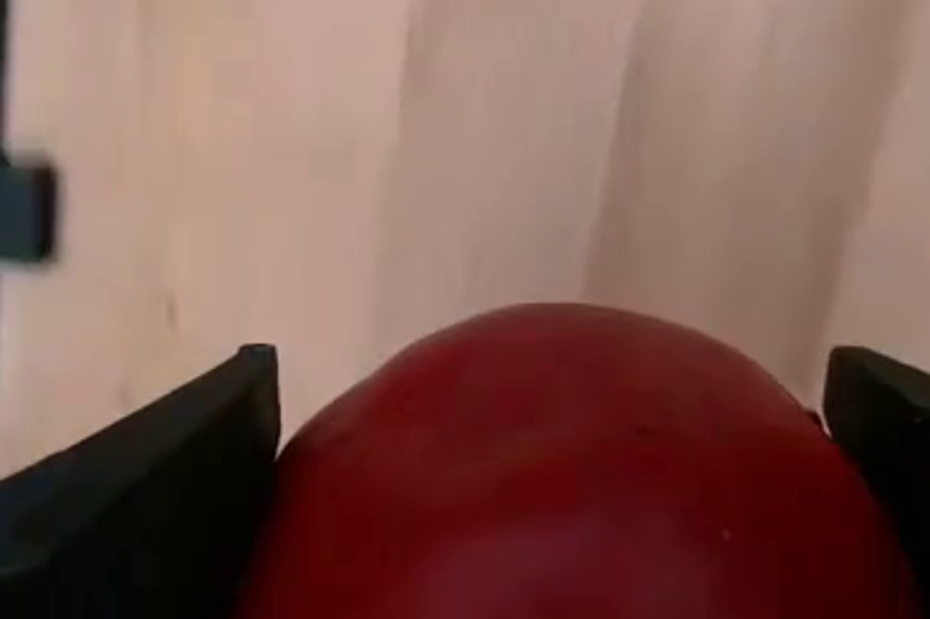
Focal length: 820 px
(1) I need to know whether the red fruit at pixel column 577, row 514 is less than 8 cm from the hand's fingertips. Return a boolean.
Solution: true
